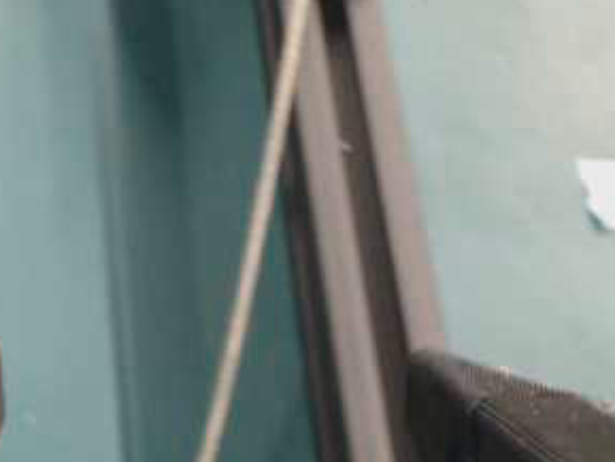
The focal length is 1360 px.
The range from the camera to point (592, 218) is 0.294 m.
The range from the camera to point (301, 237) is 0.236 m.
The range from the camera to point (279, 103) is 0.245 m.
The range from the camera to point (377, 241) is 0.233 m.
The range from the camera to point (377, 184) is 0.238 m.
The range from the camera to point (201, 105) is 0.285 m.
